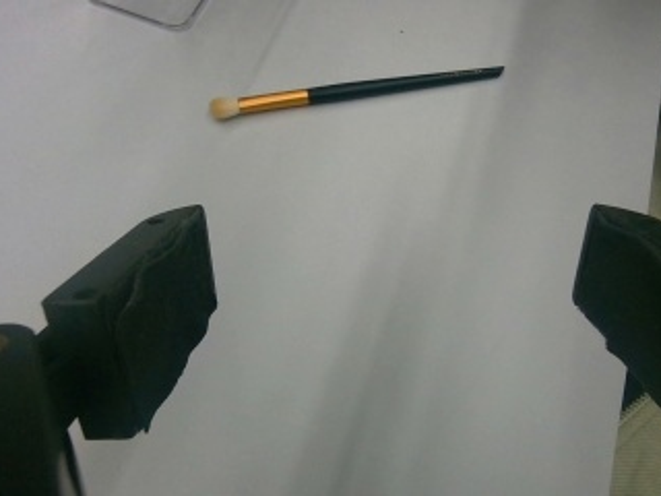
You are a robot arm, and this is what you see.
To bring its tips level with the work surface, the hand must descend 9 cm.
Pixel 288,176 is 0 cm above the work surface.
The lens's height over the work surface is 19 cm.
